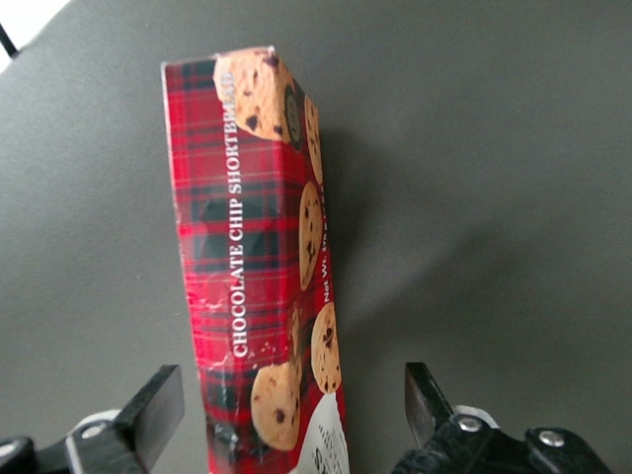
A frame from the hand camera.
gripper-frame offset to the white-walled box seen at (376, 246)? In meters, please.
white-walled box not visible
Find the box. Give the pixel, then the depth in meters.
(259, 267), 0.13 metres
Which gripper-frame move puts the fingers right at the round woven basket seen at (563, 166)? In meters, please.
not in view
